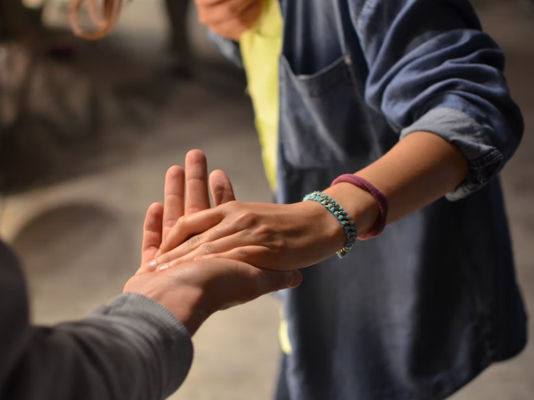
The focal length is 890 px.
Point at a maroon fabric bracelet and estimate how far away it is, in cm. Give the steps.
Position in the image: (377, 197)
Opposite edges: (350, 173), (383, 229)
Span in the image = √((383 - 350)² + (229 - 173)²) = 65 px
Physical span ≈ 6.2 cm
Depth = focal length · physical span / span in the image = 890 · 6.2 / 65 = 84.9 cm
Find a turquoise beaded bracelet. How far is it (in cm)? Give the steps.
Position in the image: (340, 218)
Opposite edges: (319, 191), (354, 245)
Span in the image = √((354 - 319)² + (245 - 191)²) = 64 px
Physical span ≈ 5.9 cm
Depth = focal length · physical span / span in the image = 890 · 5.9 / 64 = 82.0 cm
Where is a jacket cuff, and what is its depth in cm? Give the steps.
Position in the image: (466, 145)
Opposite edges: (431, 110), (490, 178)
Span in the image = √((490 - 431)² + (178 - 110)²) = 90 px
Physical span ≈ 8.6 cm
Depth = focal length · physical span / span in the image = 890 · 8.6 / 90 = 85.0 cm
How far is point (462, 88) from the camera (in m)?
0.86
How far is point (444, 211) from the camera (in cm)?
104.5
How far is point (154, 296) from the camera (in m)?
0.71
